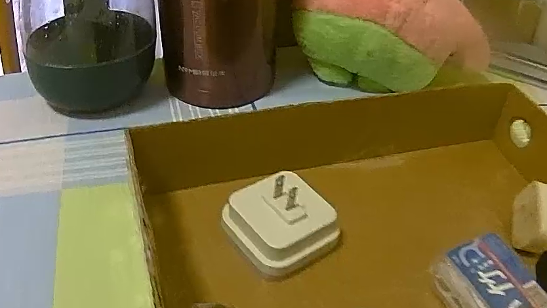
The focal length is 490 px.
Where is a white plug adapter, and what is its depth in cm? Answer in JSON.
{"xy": [282, 226], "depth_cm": 30.3}
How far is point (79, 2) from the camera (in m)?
0.359
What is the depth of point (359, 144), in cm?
38.0
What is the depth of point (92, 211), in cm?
34.6
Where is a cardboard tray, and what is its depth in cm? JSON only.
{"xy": [420, 173], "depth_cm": 38.6}
